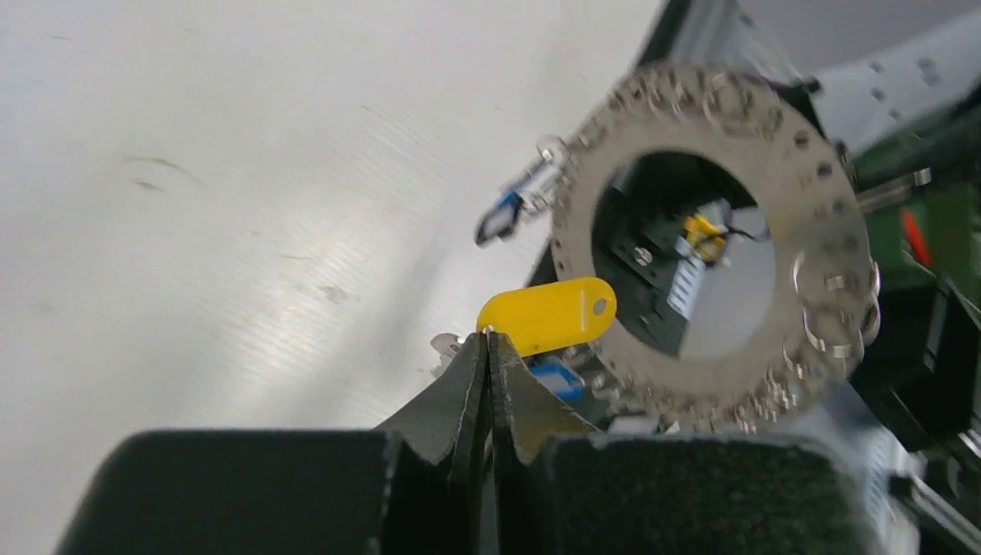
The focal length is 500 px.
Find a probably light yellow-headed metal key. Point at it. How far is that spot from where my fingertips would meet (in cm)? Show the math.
Where the fingertips would meet: at (491, 345), depth ≈ 14.9 cm
Probably light yellow-headed metal key: at (546, 315), depth ≈ 16.2 cm
Ahead = object depth - fingertip depth = 16.2 - 14.9 = 1.3 cm
Right of the fingertips ≈ 1.8 cm
Down from the fingertips ≈ -0.8 cm
Straight-line distance = √(ahead² + right² + down²) = √(1.3² + 1.8² + (-0.8)²) = 2.4 cm
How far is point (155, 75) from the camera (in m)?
0.284
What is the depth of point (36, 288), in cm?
24.3
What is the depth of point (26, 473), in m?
0.231
